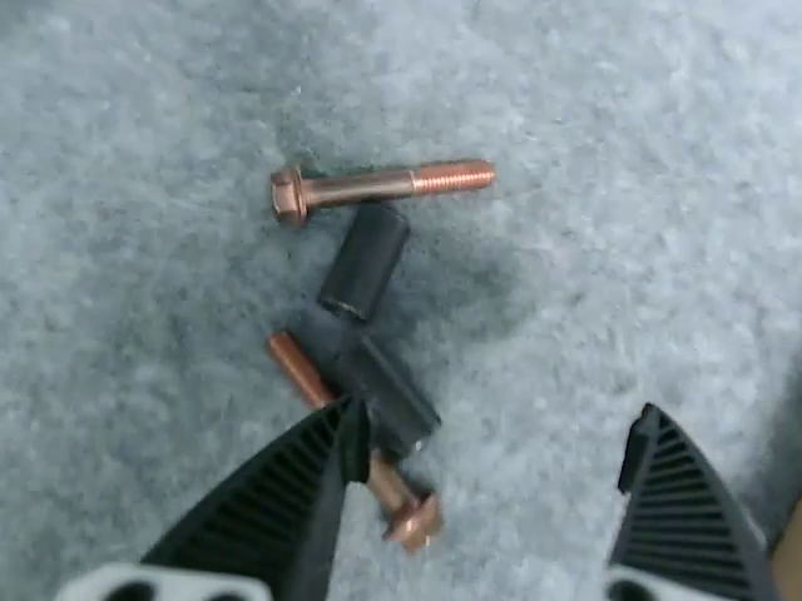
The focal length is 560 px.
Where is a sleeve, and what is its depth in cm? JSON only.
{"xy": [364, 261], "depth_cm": 17.1}
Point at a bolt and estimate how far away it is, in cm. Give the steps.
Location: (377, 185)
Edges: (271, 196), (490, 185)
Apparent span = √((490 − 271)² + (196 − 185)²) = 219 px
True span ≈ 7.3 cm
Depth = focal length × true span ÷ apparent span = 560 × 7.3 ÷ 219 = 18.7 cm
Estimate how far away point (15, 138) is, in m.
0.18
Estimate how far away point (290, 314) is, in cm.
17.6
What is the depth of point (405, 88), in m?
0.20
